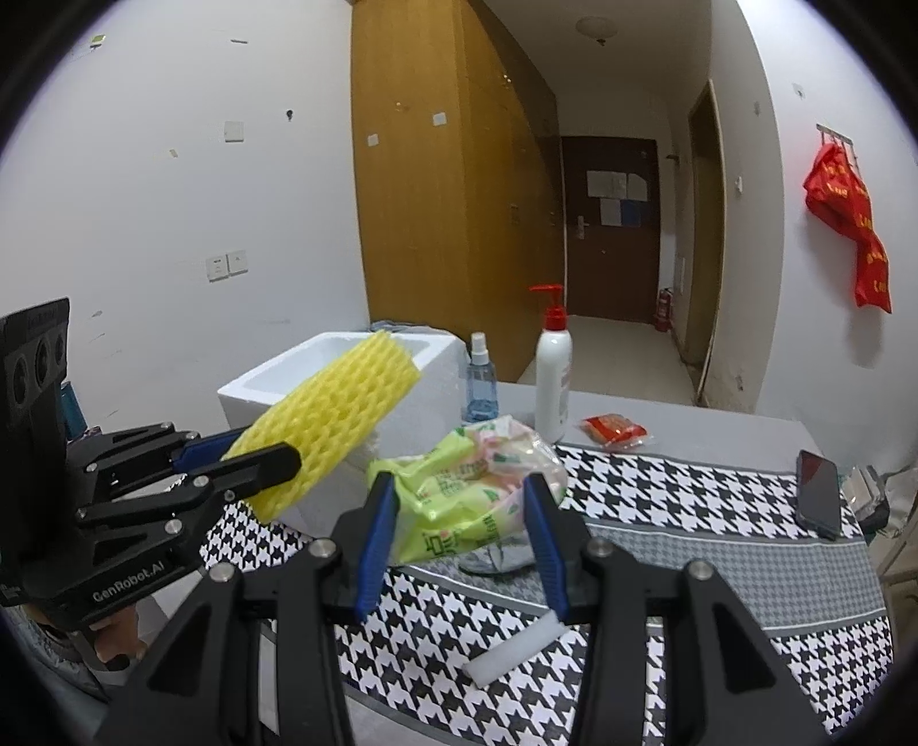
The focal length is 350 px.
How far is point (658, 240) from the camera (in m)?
3.017
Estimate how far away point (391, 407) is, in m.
0.173
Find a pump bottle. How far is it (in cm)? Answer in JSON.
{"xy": [554, 379], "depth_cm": 40.3}
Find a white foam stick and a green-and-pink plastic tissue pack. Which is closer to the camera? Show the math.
White foam stick: pixel (517, 649), depth ≈ 20.2 cm
Green-and-pink plastic tissue pack: pixel (468, 488), depth ≈ 11.9 cm
Compare the depths: 11.9 < 20.2
Closer to the camera: green-and-pink plastic tissue pack
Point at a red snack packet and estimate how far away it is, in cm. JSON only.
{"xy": [614, 431], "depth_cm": 42.0}
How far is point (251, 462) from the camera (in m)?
0.129
